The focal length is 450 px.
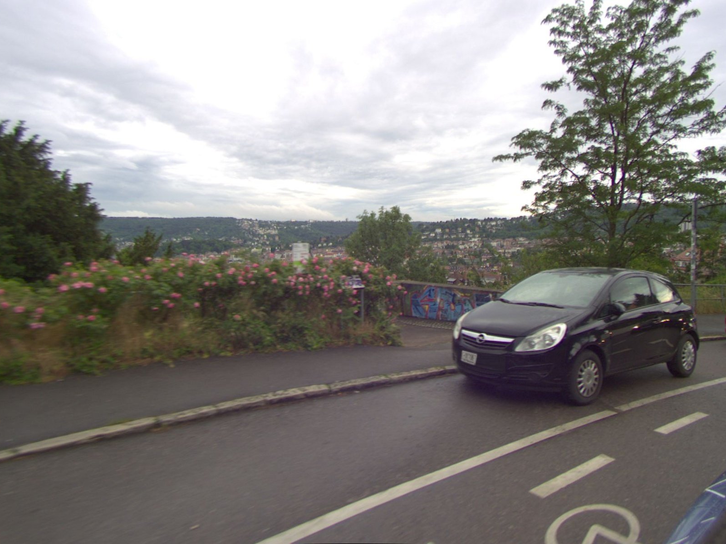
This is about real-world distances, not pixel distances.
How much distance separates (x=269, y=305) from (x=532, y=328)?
13.8 ft

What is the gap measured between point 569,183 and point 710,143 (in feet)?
16.4

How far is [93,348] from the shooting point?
543 centimetres

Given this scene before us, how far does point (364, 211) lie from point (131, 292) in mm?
22403

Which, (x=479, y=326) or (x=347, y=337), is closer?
(x=479, y=326)

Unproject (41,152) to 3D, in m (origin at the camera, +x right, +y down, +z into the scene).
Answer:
(-8.78, -3.15, 12.14)

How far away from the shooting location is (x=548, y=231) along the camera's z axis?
55.1ft

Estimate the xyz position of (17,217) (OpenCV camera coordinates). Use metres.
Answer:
(-8.00, -1.22, 10.32)

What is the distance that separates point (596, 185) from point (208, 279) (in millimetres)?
15562

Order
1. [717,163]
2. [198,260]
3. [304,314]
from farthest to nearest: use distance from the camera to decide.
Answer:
[717,163] > [304,314] > [198,260]

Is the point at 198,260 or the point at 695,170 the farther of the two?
the point at 695,170

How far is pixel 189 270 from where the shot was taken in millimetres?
6497

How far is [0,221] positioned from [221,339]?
24.7 feet

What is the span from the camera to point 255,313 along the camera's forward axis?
22.5 ft

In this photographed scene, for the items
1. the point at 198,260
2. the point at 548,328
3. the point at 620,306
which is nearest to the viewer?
the point at 548,328

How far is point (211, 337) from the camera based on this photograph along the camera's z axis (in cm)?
627

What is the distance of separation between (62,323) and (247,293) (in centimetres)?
262

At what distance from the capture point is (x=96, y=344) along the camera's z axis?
5.43 m

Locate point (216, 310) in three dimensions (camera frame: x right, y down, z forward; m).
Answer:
(-2.26, 0.57, 6.90)

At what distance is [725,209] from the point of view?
1621 cm

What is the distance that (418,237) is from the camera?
2758cm

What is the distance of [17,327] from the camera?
202 inches

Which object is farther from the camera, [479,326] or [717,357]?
[717,357]
